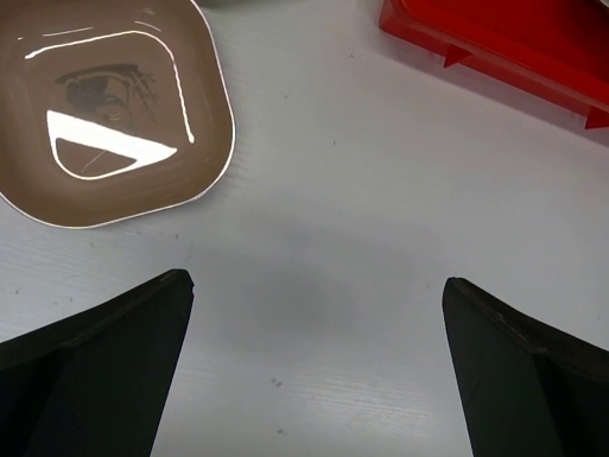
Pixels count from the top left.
[request] How far is the spot at (343, 10) from where the picture was taken?
a. 15.3 cm
b. 33.9 cm
c. 22.8 cm
d. 50.3 cm
[reply] b
[request] depth of the spot at (553, 449)
a. 7.2 cm
b. 14.7 cm
c. 3.5 cm
[reply] a
[request] Give the 3D distance separating the spot at (343, 10) and the spot at (394, 68).
a. 8.6 cm
b. 5.6 cm
[reply] b
